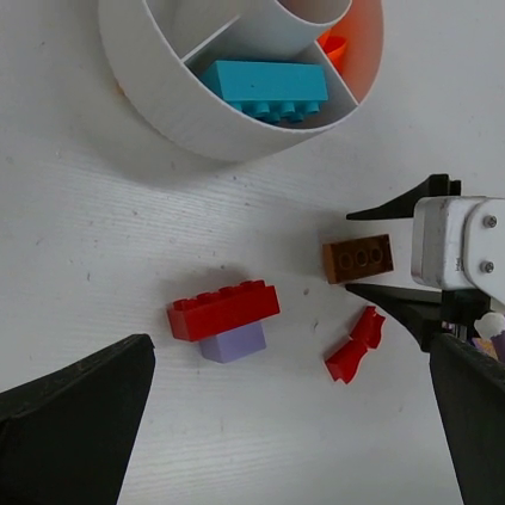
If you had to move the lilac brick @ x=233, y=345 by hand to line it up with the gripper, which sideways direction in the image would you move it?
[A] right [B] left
A
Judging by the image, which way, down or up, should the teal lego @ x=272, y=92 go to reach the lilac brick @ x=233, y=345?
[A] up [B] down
B
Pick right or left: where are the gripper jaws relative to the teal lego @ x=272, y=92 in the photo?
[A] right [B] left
A
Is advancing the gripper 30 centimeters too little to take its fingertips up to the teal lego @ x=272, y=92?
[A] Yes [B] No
B
